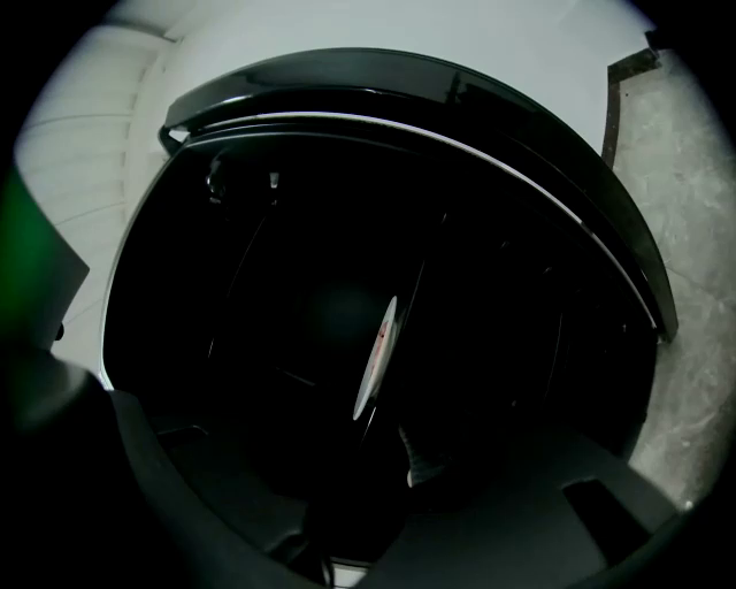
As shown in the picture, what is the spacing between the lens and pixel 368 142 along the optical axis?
10.8 centimetres

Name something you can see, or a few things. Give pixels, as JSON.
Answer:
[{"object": "plate", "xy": [378, 354]}]
